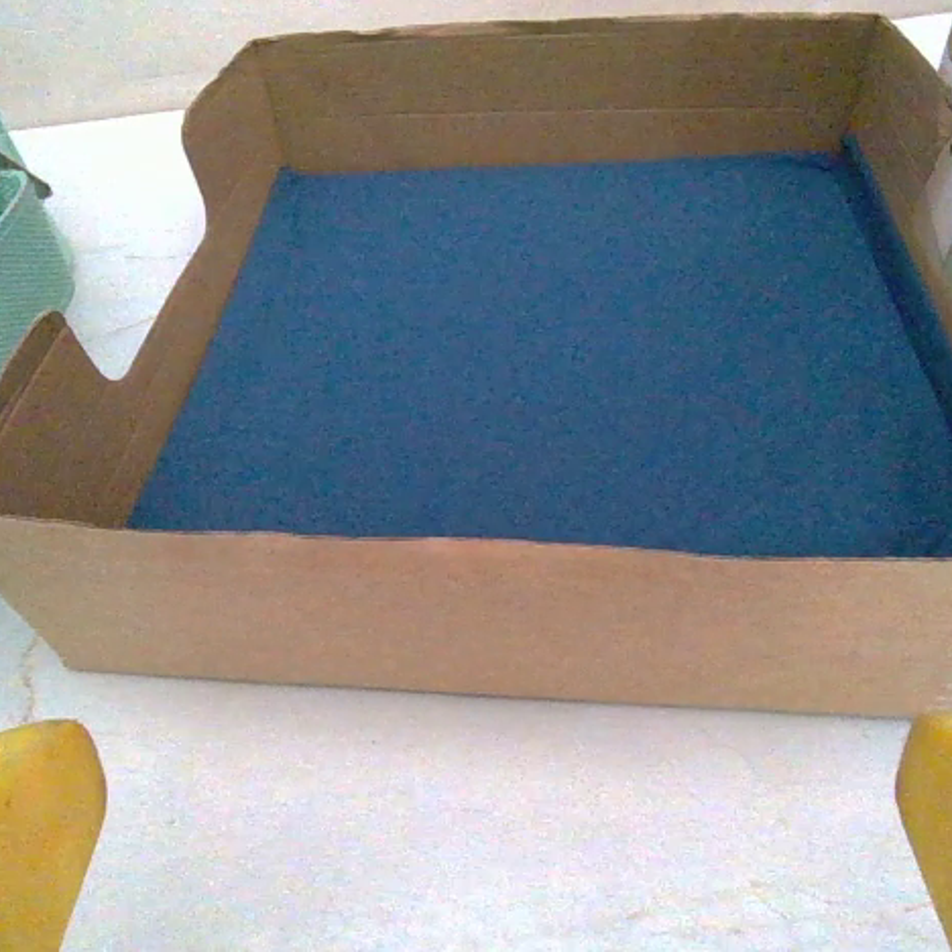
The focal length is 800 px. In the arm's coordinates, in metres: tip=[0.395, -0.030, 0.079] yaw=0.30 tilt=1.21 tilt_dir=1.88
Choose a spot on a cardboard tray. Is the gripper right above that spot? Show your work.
Cardboard tray: pixel (411, 615)
Going straight down, the gripper lands at: (516, 912)
Gap right in the image ~ -0.015 m
Gap up in the image ~ 0.036 m
Image right, in the arm's axes = (cos(yaw), sin(yaw)) = (cos(0.30), sin(0.30)) = (0.955, 0.296)
Image up, in the arm's axes = (-sin(yaw), cos(yaw)) = (-0.296, 0.955)
Move = gap right * image right + gap up * image up = -0.015 * (0.955, 0.296) + 0.036 * (-0.296, 0.955) = (-0.025, 0.030) m
New position = tip + move = (0.395, -0.030) + (-0.025, 0.030) = (0.370, 0.000) m
Distance to move = sqrt((-0.025)**2 + 0.030**2) = 0.039 m
Lined up (within 0.02 m)? 0.039 >= 0.02, so no
